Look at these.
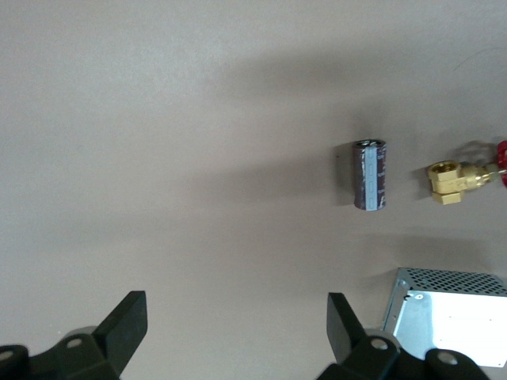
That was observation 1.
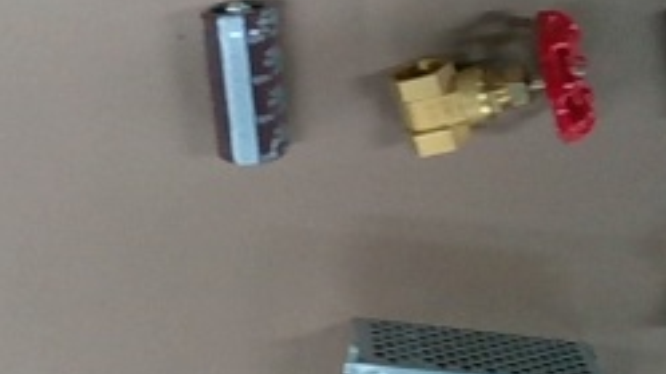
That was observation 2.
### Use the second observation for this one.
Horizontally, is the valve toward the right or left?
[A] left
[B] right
B

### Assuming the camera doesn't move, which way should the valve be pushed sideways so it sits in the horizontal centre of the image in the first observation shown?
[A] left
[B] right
A

